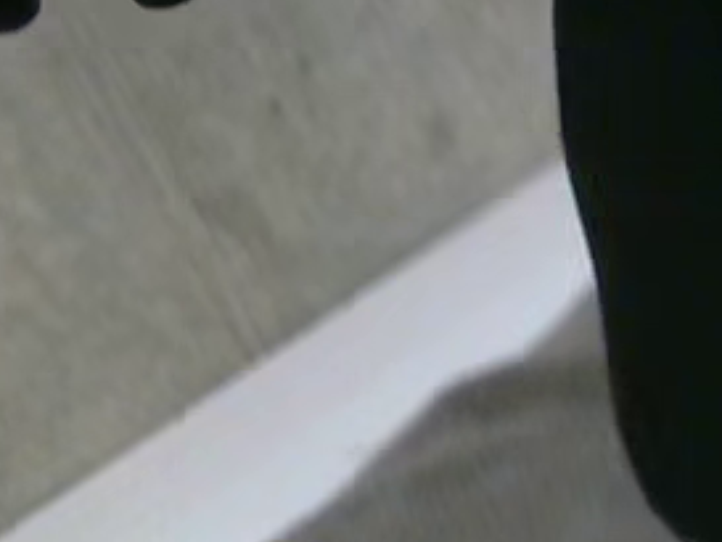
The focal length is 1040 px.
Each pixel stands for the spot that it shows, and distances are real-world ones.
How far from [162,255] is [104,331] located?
6.7 centimetres

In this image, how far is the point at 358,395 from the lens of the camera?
59.1cm

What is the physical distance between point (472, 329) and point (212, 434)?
0.177 m

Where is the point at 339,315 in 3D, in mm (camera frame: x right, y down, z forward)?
(-17, 33, 755)

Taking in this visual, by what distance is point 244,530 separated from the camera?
0.492m

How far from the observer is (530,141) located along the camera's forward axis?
0.860 metres

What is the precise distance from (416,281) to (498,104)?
18.0 cm

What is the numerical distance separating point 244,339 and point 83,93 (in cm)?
20.5

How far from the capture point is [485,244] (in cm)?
74.8

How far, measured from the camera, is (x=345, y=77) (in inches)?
30.78

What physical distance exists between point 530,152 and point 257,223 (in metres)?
0.240

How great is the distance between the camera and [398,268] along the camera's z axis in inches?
31.53

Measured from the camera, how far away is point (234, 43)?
0.741 metres

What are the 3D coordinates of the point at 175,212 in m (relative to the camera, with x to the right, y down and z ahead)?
(-0.129, -0.040, 0.719)

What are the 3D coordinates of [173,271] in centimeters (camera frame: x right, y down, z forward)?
(-13.1, 0.0, 71.7)

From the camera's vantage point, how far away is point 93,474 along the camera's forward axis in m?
0.687

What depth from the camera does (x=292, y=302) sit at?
0.761 meters
